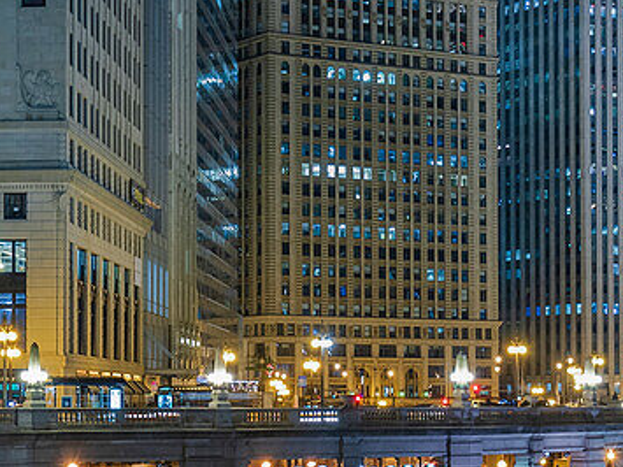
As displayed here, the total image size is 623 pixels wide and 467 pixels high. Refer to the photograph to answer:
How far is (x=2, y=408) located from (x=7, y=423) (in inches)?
28.0

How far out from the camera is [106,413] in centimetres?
7186

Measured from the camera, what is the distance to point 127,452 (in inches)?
2838

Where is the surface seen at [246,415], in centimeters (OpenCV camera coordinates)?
(-247, 690, 7597)

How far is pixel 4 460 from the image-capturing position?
225 ft

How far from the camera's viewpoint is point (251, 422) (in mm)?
75917

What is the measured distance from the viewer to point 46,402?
260 feet

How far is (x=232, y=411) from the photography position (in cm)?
7525

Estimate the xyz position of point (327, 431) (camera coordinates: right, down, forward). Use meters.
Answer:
(0.61, 7.72, 78.40)

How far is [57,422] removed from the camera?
69.9 metres

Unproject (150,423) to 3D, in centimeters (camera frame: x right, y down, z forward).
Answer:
(-591, 697, 7295)

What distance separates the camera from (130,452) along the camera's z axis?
237 ft

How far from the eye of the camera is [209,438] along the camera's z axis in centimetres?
7426
